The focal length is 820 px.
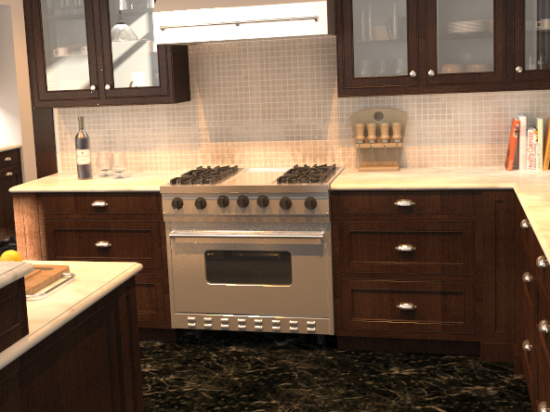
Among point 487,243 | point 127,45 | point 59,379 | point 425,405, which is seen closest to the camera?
point 59,379

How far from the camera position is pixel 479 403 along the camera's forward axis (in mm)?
3747

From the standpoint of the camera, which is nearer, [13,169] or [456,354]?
[456,354]

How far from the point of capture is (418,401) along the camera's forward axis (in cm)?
378

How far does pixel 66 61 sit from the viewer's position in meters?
4.76

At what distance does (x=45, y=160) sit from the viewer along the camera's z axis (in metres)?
5.22

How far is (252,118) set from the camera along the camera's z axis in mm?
4900

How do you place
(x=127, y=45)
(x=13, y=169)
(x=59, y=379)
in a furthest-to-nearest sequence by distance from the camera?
(x=13, y=169) → (x=127, y=45) → (x=59, y=379)

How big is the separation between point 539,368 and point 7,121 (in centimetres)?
564

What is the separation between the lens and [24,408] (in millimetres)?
2042

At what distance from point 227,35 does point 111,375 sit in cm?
220

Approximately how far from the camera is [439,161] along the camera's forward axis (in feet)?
15.5

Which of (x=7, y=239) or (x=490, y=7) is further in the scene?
(x=7, y=239)

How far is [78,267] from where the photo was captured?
2.68m

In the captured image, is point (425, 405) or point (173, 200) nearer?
point (425, 405)

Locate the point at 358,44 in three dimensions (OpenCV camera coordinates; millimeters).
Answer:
(444, -871, 4413)

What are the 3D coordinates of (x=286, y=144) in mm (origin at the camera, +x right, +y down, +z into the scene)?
(67, -369, 4884)

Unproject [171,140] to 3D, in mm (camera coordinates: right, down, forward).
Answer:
(-640, -405, 5025)

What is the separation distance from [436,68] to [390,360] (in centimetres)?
154

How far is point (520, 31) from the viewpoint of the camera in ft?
13.9

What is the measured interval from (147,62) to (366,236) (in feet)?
5.25

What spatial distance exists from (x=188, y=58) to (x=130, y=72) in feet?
1.29

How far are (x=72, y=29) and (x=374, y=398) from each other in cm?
268
